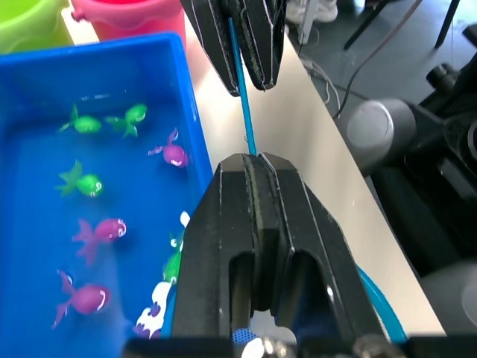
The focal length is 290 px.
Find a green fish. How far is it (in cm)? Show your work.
Location: (135, 115)
Opposite edges: (125, 112), (136, 136)
Size in pixels = sqrt((136 - 125)**2 + (136 - 112)**2) = 26 px
Real size ~ 2.6 cm
Distance = focal length * real size / size in pixels = 290 * 2.6 / 26 = 29.0 cm
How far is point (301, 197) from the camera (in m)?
0.067
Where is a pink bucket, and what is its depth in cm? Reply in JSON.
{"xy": [115, 19], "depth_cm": 26.7}
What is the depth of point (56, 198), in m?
0.243
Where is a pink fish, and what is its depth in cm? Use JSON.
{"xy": [90, 298], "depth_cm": 19.8}
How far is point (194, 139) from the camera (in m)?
0.215
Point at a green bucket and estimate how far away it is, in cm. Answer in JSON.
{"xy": [32, 25], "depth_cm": 25.8}
